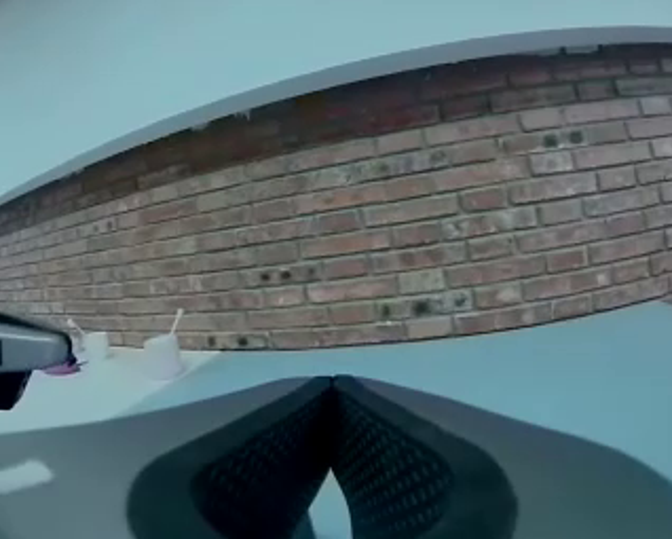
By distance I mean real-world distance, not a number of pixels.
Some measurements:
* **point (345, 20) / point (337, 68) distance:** 4.6 in
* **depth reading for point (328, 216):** 30.8 in
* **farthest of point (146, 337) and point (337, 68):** point (146, 337)
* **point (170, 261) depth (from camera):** 36.2 in
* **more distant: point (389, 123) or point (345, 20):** point (389, 123)
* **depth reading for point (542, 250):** 26.3 in
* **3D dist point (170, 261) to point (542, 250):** 40.0 in
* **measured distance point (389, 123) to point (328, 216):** 10.8 in
